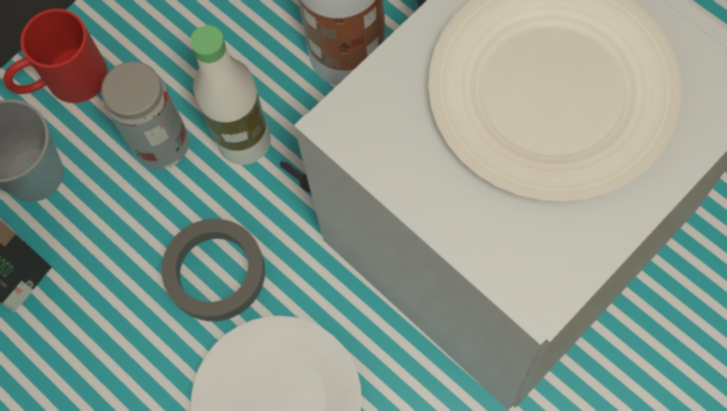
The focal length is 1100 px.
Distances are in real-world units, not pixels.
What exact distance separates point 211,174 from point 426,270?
1.223ft

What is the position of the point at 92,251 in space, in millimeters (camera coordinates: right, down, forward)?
(-292, 49, 1183)

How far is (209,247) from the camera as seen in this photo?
1.178 m

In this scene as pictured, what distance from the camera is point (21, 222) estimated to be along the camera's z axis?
1.198 metres

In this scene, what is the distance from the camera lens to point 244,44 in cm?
125.9

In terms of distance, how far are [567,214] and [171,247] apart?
470 mm

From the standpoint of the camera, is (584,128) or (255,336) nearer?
(584,128)

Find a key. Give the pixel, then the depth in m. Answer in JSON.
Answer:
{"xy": [297, 175], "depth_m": 1.199}

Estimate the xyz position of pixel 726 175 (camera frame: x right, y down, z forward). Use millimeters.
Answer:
(389, -32, 1180)

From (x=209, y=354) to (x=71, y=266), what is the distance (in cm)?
18.8

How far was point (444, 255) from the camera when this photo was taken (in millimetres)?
848

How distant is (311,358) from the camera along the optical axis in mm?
1125

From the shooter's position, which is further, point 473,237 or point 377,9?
point 377,9

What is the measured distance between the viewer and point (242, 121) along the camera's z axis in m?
1.109

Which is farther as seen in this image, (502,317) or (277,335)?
(277,335)

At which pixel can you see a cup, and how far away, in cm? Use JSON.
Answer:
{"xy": [25, 151], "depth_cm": 122.1}

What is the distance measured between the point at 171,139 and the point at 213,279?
0.507 ft

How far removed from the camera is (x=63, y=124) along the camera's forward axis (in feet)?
4.053

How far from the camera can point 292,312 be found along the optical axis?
3.773 ft
